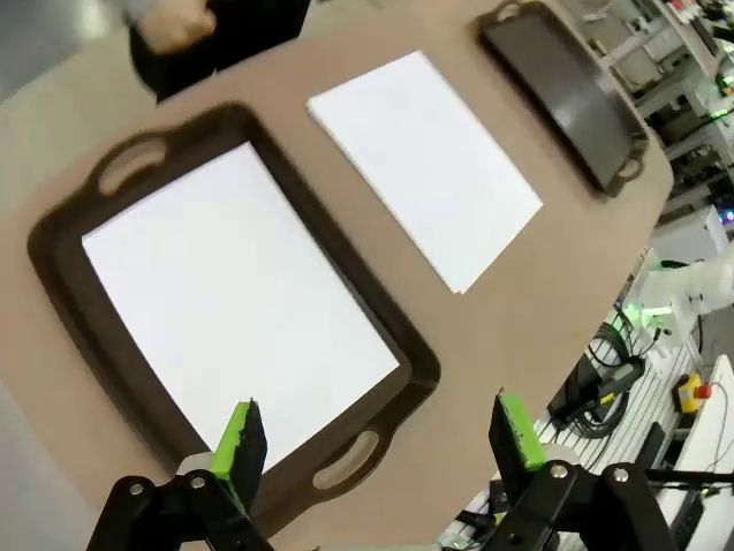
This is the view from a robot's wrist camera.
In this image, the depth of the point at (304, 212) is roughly 44.3 cm.
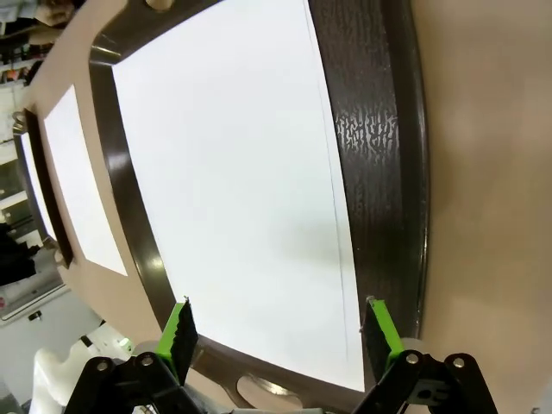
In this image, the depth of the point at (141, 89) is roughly 23.9 cm.
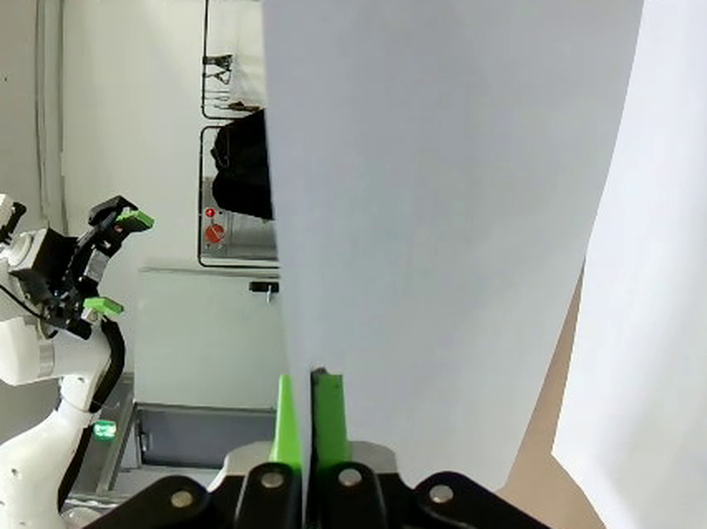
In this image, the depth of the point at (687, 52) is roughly 25.0 cm.
